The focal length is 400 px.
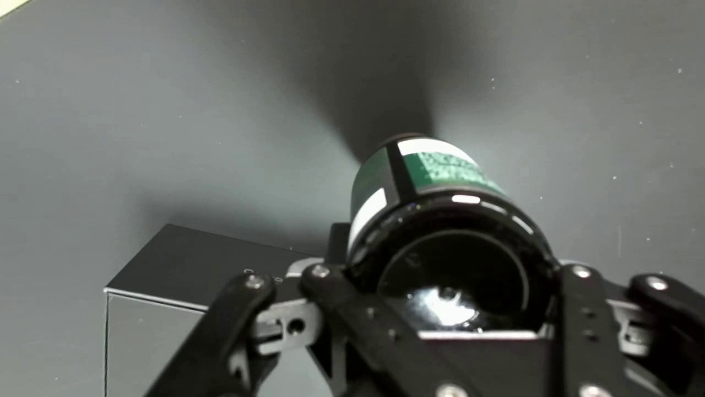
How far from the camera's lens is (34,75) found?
0.802 ft

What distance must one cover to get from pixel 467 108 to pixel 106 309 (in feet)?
0.773

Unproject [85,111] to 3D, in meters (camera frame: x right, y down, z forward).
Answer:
(-0.168, -0.056, 0.253)

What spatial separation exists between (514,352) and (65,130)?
28.7cm

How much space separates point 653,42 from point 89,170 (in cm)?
35.6

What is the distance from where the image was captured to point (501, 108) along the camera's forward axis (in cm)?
24.8

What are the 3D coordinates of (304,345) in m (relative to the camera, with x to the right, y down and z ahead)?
(-0.015, 0.043, 0.119)

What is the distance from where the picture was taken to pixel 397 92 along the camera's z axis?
9.68 inches

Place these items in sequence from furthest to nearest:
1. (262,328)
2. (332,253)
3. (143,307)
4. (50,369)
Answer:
(50,369) > (143,307) > (332,253) > (262,328)

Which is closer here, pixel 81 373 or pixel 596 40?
pixel 596 40

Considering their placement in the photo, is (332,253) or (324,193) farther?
(324,193)

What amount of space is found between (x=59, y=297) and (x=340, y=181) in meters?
0.237

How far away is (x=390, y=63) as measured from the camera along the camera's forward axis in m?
0.239

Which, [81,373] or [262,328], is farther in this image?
[81,373]

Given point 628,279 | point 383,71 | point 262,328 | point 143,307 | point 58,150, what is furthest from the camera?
point 628,279

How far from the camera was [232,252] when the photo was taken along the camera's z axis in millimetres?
272

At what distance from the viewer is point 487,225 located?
0.394 feet

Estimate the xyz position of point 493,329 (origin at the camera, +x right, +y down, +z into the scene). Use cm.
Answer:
(4.6, 4.3, 13.4)

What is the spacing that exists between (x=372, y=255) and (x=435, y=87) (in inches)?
6.07

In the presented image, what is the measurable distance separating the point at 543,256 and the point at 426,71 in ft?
0.497

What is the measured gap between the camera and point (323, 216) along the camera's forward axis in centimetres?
27.9

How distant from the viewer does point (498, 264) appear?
0.125 meters

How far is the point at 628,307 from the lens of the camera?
11.4cm
